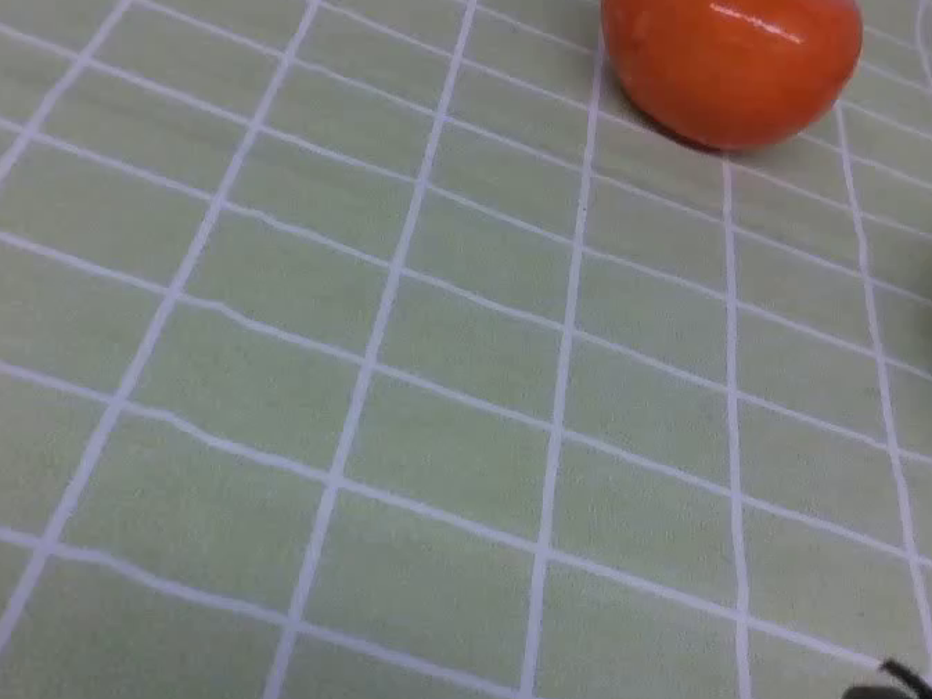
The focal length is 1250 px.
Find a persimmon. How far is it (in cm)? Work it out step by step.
Location: (726, 43)
Opposite edges: (605, 47), (862, 47)
Apparent span = 862 - 605 = 257 px
True span: about 7.8 cm
Depth = focal length * true span / apparent span = 1250 * 7.8 / 257 = 37.9 cm
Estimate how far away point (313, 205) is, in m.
0.320
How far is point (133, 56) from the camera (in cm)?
33.8
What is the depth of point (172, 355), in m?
0.268
